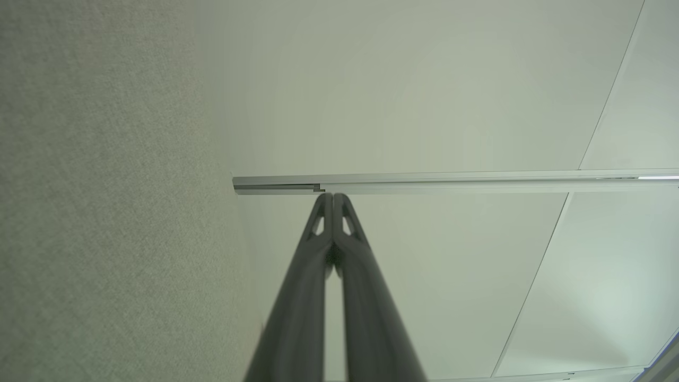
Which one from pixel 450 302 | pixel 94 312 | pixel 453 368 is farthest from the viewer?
pixel 453 368

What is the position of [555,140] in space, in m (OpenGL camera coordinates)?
(0.564, 0.116, -0.664)

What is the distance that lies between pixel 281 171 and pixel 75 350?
1.912 ft

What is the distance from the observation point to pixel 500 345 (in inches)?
38.12

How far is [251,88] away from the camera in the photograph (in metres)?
0.625

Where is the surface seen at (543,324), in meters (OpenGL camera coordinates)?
(0.737, -0.509, -0.910)

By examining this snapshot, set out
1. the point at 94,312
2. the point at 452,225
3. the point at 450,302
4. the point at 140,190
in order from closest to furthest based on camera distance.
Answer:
the point at 94,312, the point at 140,190, the point at 452,225, the point at 450,302

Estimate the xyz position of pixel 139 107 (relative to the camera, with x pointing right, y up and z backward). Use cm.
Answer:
(-16.1, 6.2, -20.4)

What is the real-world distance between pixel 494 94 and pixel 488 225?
370 mm

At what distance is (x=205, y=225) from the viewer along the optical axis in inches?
11.91

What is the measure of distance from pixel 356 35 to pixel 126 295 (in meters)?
0.605

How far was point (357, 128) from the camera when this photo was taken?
2.191ft

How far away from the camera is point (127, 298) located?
0.187 metres

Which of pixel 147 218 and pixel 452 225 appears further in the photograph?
pixel 452 225

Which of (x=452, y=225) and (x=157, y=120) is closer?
(x=157, y=120)

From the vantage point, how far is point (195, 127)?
28.7cm

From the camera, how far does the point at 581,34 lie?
22.20 inches

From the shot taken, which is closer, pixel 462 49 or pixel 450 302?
pixel 462 49

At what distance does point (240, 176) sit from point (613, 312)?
52.93 inches

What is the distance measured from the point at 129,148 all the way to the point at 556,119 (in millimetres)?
853

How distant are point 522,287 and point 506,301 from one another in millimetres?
72

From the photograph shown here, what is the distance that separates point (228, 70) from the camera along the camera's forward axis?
0.607m

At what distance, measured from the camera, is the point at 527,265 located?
0.815 meters
